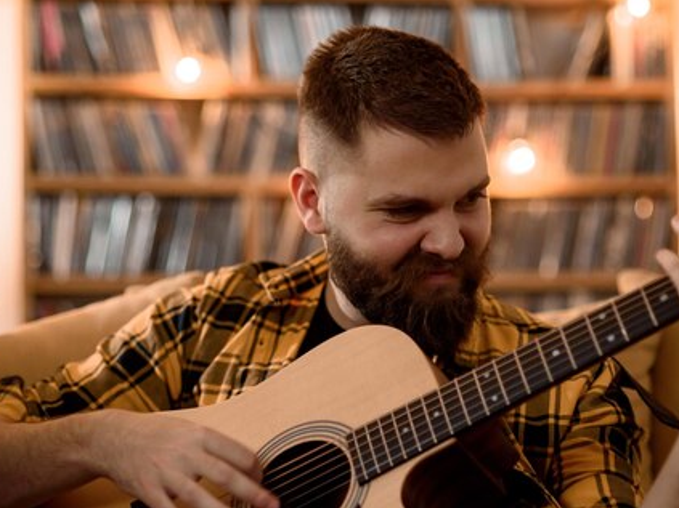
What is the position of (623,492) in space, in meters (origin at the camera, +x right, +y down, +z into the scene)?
(0.31, 0.26, 1.31)

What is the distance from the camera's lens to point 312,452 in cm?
126

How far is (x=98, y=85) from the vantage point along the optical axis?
3.74 meters

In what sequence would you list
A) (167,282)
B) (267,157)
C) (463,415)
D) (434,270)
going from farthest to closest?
(267,157), (167,282), (434,270), (463,415)

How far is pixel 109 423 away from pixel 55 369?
388 mm

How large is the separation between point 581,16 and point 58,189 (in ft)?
5.70

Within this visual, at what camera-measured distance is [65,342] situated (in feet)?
5.89

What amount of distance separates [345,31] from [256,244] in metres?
2.18

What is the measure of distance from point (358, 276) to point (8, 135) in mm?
2825

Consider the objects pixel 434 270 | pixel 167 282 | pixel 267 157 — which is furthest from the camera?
pixel 267 157

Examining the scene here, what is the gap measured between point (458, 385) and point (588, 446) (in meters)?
0.28

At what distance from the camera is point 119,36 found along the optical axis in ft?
12.4

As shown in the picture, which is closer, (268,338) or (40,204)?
(268,338)

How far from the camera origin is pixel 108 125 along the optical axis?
148 inches

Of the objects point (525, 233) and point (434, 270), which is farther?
point (525, 233)

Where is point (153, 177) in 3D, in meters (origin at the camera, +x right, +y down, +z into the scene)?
(-0.57, -0.24, 3.78)

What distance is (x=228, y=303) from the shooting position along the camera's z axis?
1.62 meters

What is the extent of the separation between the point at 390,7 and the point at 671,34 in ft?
2.90

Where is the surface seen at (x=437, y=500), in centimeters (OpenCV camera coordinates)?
(10, 24, 119)

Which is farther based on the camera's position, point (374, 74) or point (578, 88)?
point (578, 88)

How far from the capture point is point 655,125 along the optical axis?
12.5 feet

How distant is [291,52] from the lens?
12.4 ft

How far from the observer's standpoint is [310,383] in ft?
4.31
